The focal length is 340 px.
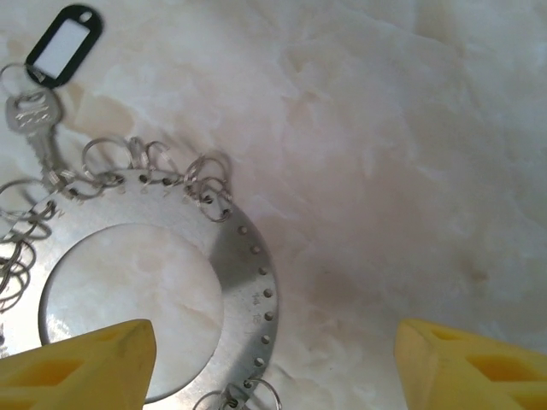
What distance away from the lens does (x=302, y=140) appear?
0.180 m

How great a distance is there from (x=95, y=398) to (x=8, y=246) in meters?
0.132

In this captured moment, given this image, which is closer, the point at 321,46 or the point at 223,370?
the point at 223,370

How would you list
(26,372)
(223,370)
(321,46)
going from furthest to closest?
(321,46) > (223,370) > (26,372)

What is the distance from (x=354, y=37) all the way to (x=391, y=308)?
0.151 m

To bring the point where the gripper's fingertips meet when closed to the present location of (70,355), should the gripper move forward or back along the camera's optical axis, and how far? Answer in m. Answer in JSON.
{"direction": "back", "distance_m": 0.022}

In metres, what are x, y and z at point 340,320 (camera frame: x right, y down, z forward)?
(0.035, 0.058, 0.174)

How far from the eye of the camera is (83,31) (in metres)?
0.171

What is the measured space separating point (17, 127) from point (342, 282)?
7.12 inches

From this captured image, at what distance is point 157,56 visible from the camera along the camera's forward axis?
0.576ft

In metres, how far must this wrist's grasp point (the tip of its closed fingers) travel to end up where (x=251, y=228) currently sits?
0.084

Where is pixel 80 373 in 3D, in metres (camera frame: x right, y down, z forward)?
(-0.037, 0.032, 0.064)

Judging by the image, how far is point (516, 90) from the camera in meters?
0.197

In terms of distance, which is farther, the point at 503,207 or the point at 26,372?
the point at 503,207

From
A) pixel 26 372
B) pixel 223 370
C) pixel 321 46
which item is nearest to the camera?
pixel 26 372

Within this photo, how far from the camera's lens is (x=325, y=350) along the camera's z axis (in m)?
0.172

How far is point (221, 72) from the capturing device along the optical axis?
17.9 centimetres

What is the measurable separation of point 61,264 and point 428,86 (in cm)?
21.6

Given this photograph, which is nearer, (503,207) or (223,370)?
(223,370)

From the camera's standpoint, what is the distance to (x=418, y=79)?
0.191 metres

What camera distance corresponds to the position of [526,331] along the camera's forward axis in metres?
0.185

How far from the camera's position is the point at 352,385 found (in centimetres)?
17.2

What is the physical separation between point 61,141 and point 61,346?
126 millimetres

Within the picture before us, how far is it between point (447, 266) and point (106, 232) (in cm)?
18.0

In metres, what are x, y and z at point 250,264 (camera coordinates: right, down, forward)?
(-0.012, 0.028, 0.171)

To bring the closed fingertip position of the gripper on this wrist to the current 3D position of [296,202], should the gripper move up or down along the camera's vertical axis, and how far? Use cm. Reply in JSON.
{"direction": "up", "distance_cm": 3.9}

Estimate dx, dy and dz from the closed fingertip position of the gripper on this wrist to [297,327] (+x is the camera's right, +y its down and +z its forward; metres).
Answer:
(0.012, 0.025, 0.078)
